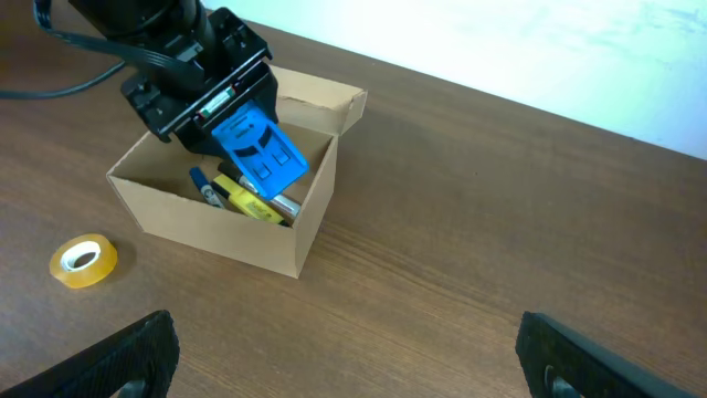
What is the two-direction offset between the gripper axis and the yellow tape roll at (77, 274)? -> Left: 28.0 cm, then down: 15.1 cm
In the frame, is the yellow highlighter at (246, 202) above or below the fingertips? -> Above
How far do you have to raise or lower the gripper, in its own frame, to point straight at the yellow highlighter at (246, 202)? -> Down: 11.7 cm
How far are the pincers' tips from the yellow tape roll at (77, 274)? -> Around 38.8 cm
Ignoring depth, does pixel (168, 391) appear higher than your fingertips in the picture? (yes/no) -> No
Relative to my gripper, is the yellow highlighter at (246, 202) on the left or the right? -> Left
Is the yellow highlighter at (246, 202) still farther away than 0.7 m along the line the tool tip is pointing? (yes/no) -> No
